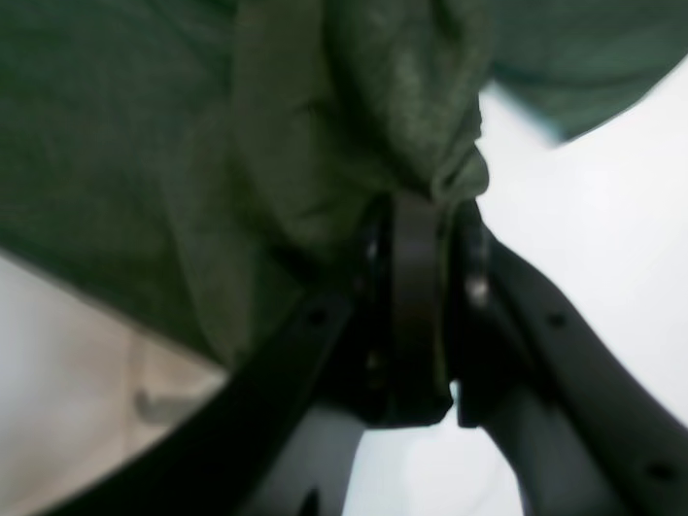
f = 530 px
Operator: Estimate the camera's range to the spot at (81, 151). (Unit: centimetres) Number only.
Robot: 19.4
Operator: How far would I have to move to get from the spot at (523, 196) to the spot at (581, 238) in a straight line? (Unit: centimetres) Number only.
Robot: 3.4
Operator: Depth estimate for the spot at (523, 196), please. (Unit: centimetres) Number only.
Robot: 22.1
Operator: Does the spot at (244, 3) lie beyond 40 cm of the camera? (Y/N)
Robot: N
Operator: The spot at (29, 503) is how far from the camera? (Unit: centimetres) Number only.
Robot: 25.1
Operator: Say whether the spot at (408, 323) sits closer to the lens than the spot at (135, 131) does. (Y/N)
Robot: Y
